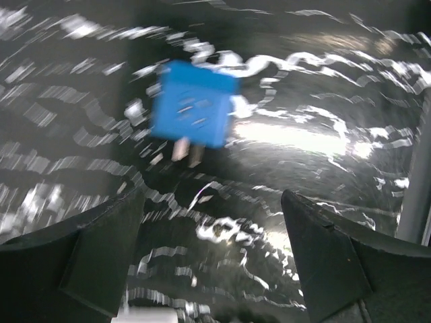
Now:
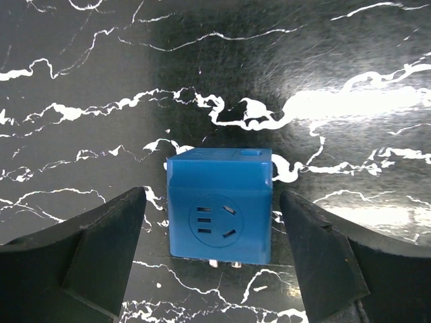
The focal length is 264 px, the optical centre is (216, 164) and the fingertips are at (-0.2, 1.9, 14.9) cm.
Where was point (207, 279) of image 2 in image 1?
[167, 184]
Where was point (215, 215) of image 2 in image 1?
[195, 104]
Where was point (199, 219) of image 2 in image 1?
[183, 105]
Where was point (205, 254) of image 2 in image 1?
[179, 132]
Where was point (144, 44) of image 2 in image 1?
out of view
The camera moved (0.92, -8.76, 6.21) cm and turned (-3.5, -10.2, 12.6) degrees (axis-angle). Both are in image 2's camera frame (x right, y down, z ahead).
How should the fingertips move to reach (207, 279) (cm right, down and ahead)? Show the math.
In image 1: (167, 184)
Lens distortion: small
Without the rotation = (167, 184) rotated by (3.5, 10.2, -12.6) degrees = (218, 173)
Shift in y = 173 - 279 = -106 px
Pixels from centre = 173 - 164 = 9 px
Depth = (focal length * move down - pixels from centre * move ahead) / shift = (264 * (-8.76) - 9 * 6.21) / (-106) = (-2312.64 - 55.89) / (-106) = -2368.53 / (-106) = 22.3 cm
Right of the camera: about -0.7 cm
Down from the camera: about 9.9 cm
From the fingertips = (right, down, depth) - fingertips = (-0.7, 9.9, 22.3) - (-0.2, 1.9, 14.9) = (-0.5, 8.0, 7.4) cm
Would closing now pinch that exact spot? no
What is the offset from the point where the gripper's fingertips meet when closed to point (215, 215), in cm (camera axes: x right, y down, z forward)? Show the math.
In image 1: (195, 104)
Lens distortion: small
Without the rotation = (195, 104) rotated by (3.5, 10.2, -12.6) degrees = (227, 88)
Shift in y = 88 - 215 = -127 px
Pixels from centre = 88 - 164 = -76 px
Depth = (focal length * move down - pixels from centre * move ahead) / shift = (264 * (-8.76) - (-76) * 6.21) / (-127) = (-2312.64 - (-471.96)) / (-127) = -1840.68 / (-127) = 14.5 cm
Right of the camera = (x - centre x) * depth / focal length = (215 - 216) * 14.5 / 264 = -0.1 cm
Down from the camera = (y - centre y) * depth / focal length = (215 - 164) * 14.5 / 264 = 2.8 cm
From the fingertips = (right, down, depth) - fingertips = (-0.1, 2.8, 14.5) - (-0.2, 1.9, 14.9) = (0.1, 0.9, -0.4) cm
Would closing now pinch that exact spot? yes
